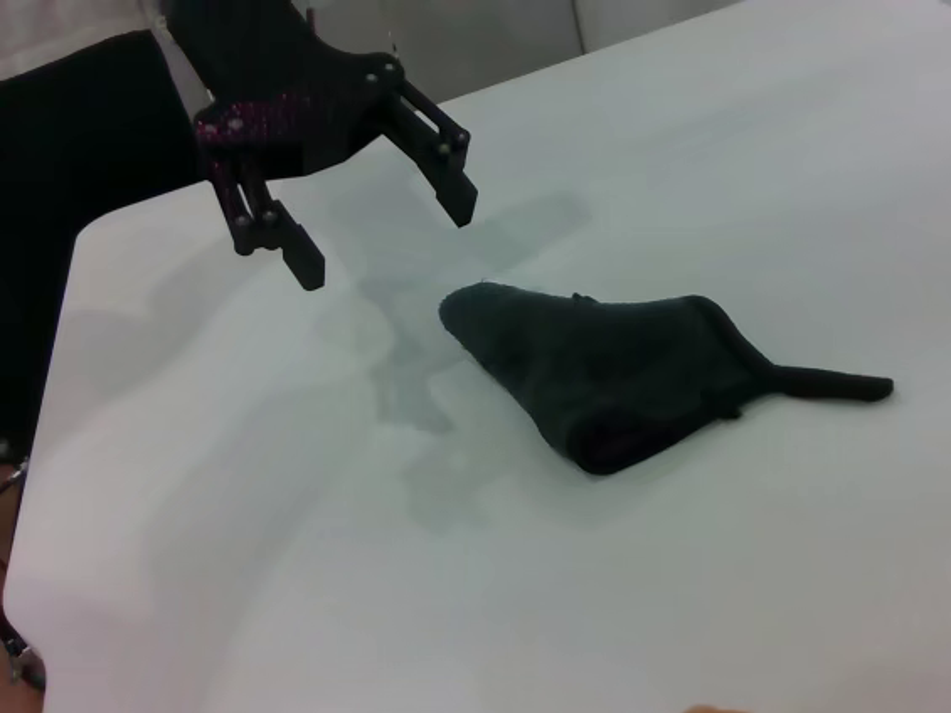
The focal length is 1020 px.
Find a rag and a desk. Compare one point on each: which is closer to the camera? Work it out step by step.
Rag: pixel (632, 372), depth: about 39.5 cm
Desk: pixel (943, 202), depth: about 48.1 cm
Depths: 39.5 < 48.1
Answer: rag
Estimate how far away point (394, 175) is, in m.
0.638
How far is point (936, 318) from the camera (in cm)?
41.6
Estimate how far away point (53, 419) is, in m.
0.502
